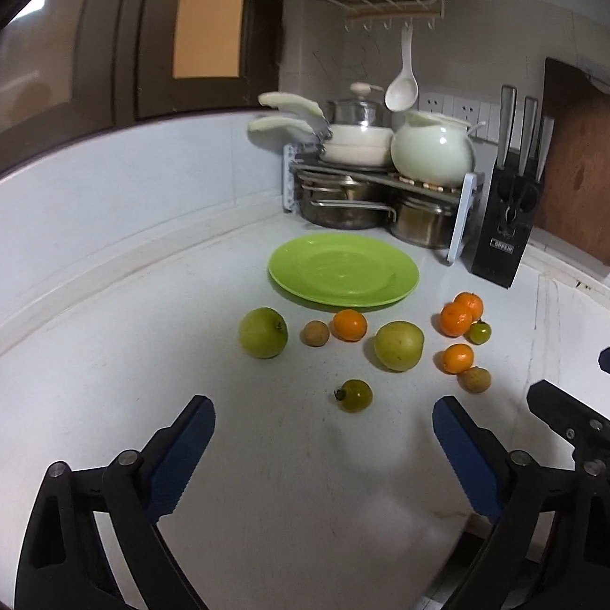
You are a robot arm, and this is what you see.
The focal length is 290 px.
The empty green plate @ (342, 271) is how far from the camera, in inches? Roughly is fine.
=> About 17 inches
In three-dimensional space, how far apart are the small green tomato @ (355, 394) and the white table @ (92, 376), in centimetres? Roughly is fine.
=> About 29 centimetres
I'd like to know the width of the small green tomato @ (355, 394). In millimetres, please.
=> About 30 millimetres
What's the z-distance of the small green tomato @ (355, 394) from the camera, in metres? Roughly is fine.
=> About 0.23 metres
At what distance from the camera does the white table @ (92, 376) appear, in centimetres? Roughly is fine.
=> About 25 centimetres
